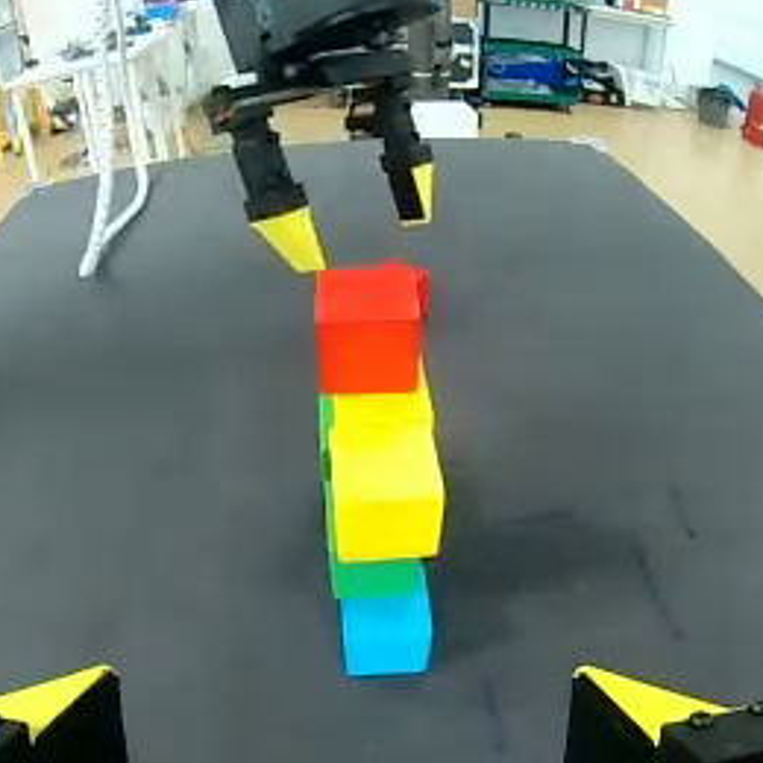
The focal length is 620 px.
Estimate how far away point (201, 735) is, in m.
0.203
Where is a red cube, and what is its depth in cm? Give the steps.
Position in the image: (365, 306)
Edge pixels: (369, 268), (369, 391)
Size in pixels = 391 - 268 = 123 px
True size ≈ 3.9 cm
Depth = focal length × true size / size in pixels = 620 × 3.9 / 123 = 19.7 cm
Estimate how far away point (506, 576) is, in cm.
24.8
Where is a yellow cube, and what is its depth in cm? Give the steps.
Position in the image: (385, 468)
Edge pixels: (334, 481), (439, 474)
Size in pixels = √((439 - 334)² + (481 - 474)²) = 105 px
True size ≈ 2.9 cm
Depth = focal length × true size / size in pixels = 620 × 2.9 / 105 = 17.1 cm
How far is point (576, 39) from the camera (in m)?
3.257
